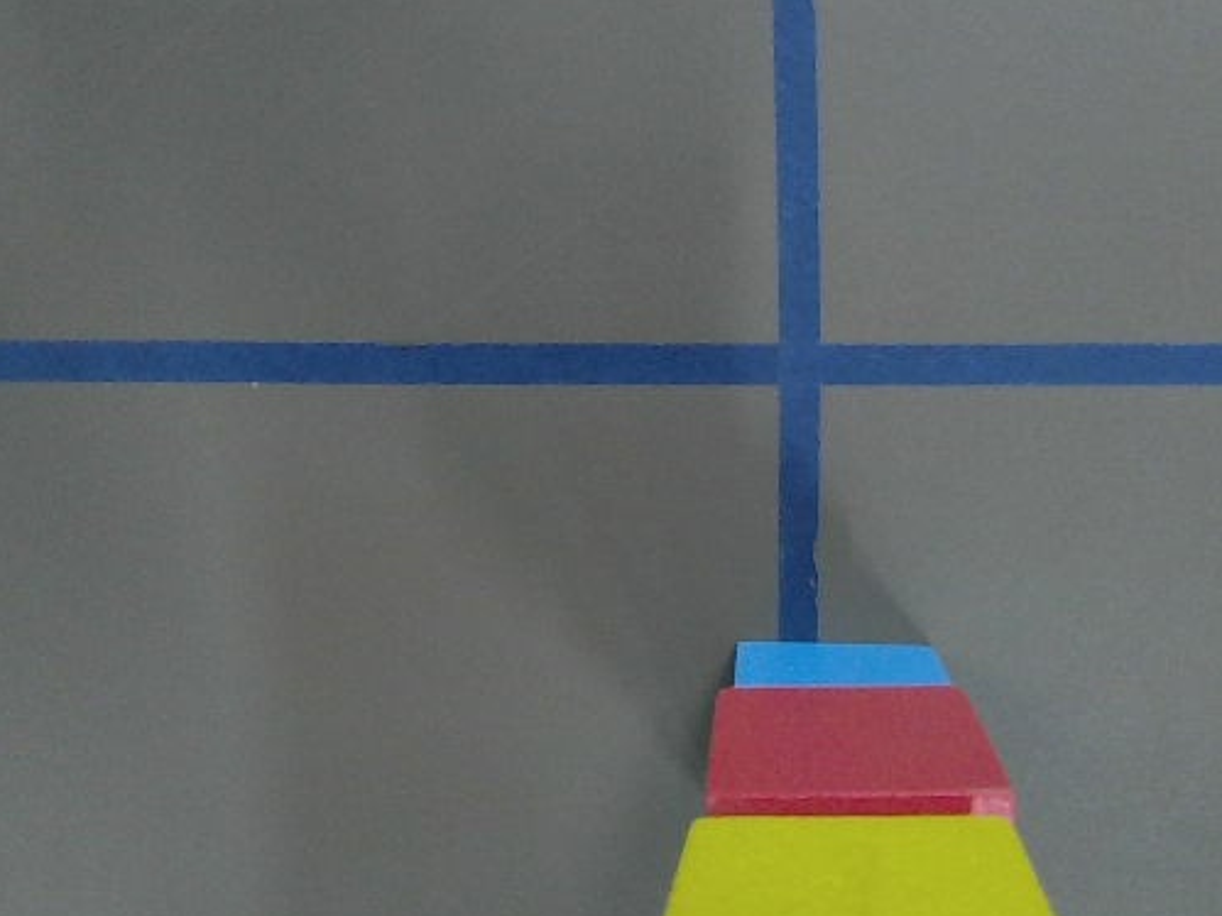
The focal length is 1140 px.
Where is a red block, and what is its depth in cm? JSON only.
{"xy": [855, 750], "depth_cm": 20.5}
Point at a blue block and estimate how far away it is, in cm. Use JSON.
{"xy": [841, 664], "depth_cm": 27.0}
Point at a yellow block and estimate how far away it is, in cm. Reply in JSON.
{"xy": [860, 912], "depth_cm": 15.4}
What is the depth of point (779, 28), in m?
0.27
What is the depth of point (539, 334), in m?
0.27
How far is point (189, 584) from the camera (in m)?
0.28
